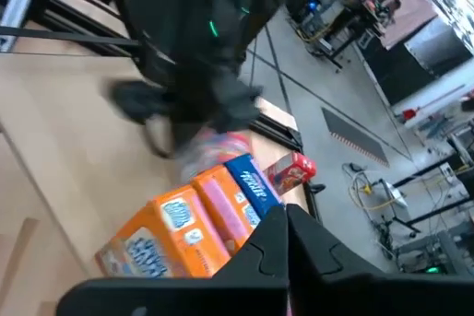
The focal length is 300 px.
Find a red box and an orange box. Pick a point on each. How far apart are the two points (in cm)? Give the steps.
Red box: at (292, 169), depth: about 69.7 cm
Orange box: at (166, 245), depth: about 21.5 cm
Difference in the image plane: about 16.3 cm
Depth difference = 69.7 - 21.5 = 48.2 cm
Total distance = sqrt(difference in the image plane^2 + depth difference^2) = sqrt(16.3^2 + 48.2^2) = 50.9 cm
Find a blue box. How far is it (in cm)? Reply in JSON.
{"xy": [245, 171], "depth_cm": 29.8}
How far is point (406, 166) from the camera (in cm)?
434.6
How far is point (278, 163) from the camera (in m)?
0.731
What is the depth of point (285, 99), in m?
3.274
